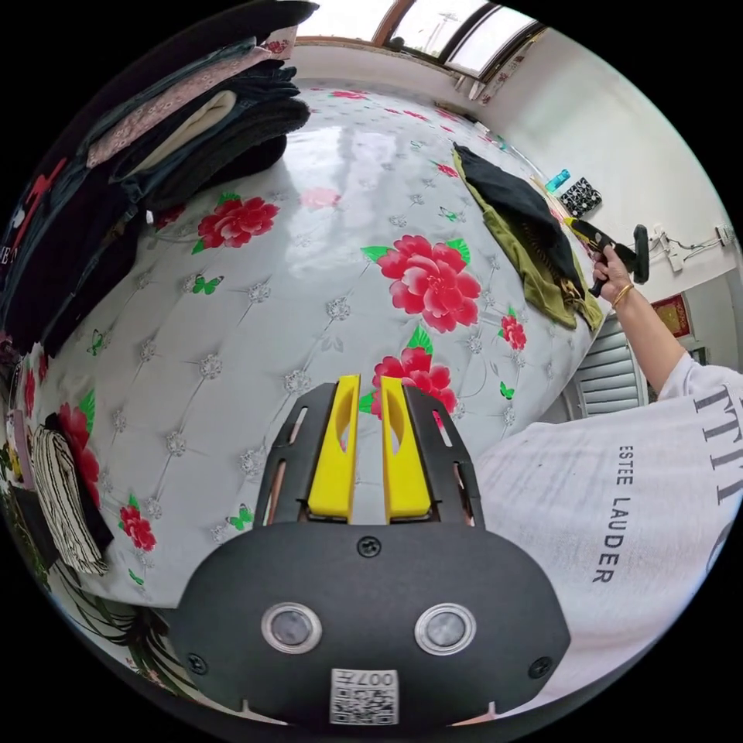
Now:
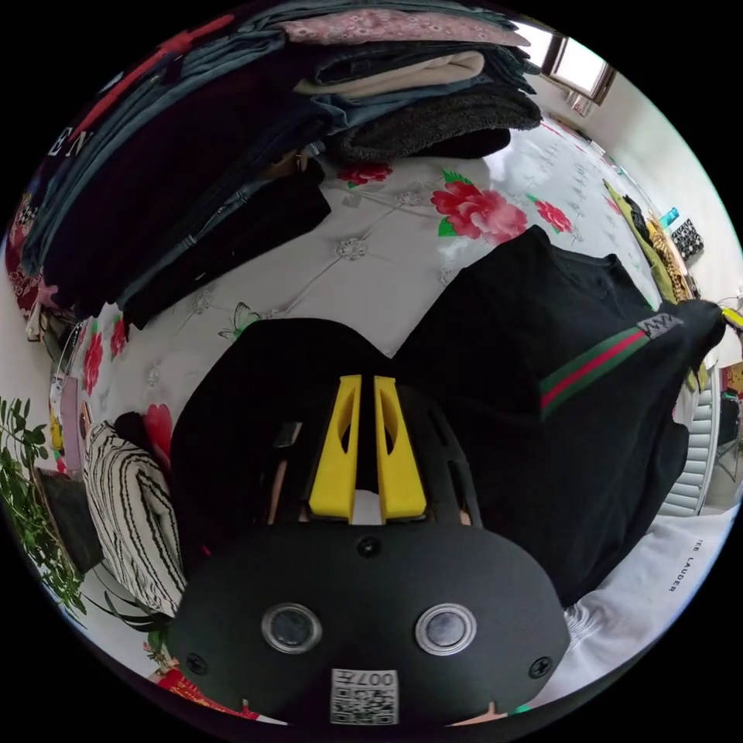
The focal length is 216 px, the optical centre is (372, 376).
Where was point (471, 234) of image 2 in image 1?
[216, 243]
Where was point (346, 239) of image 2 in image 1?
[143, 275]
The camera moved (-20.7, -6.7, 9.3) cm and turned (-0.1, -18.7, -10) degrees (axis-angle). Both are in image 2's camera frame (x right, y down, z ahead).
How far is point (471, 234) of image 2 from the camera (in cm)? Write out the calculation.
In image 1: (216, 243)
Lens distortion: too large to triangulate
Estimated depth ≈ 18.5 cm
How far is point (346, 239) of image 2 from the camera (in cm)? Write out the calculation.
In image 1: (143, 275)
Lens distortion: too large to triangulate
Estimated depth ≈ 18.5 cm
